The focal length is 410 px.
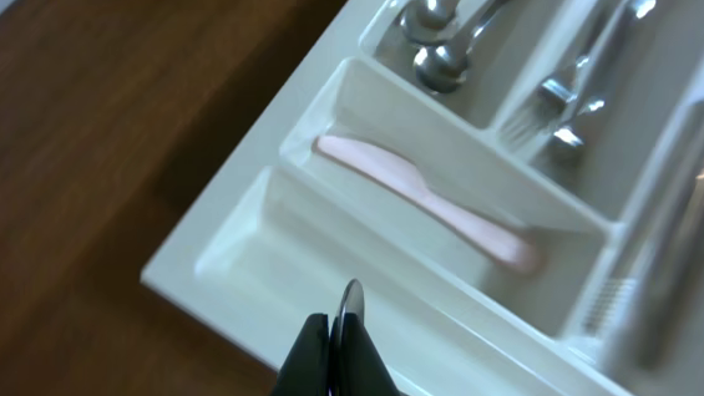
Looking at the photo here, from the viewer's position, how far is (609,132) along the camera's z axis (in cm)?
31.3

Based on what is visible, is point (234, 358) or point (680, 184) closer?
point (234, 358)

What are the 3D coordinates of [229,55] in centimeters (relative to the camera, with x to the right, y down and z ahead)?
(-8.6, -10.1, 28.1)

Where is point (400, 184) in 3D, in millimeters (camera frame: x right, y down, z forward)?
(33, -9, 282)

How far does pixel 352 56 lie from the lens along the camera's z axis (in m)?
0.240

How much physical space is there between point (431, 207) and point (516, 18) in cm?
16.3

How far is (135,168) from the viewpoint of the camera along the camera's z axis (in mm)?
261

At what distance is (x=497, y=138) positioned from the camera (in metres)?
0.252

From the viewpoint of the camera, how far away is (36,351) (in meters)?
0.238

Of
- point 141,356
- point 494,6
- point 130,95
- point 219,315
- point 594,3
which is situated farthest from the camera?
point 594,3

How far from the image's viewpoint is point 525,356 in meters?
0.264

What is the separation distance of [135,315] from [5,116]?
15.6cm

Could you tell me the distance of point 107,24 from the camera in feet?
0.889

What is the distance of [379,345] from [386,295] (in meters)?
0.033

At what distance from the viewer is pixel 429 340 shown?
0.273 meters

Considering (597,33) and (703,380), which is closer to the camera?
(703,380)

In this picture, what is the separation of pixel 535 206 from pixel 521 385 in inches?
4.82

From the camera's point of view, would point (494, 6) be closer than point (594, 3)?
Yes

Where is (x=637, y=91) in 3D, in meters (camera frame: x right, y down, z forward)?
(0.222, -0.083, 0.319)

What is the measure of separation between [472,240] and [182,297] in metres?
0.192

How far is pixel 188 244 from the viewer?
21.3cm

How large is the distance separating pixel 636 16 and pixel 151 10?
378 millimetres

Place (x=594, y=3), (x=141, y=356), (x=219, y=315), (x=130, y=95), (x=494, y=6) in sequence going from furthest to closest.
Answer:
(x=594, y=3), (x=494, y=6), (x=130, y=95), (x=141, y=356), (x=219, y=315)
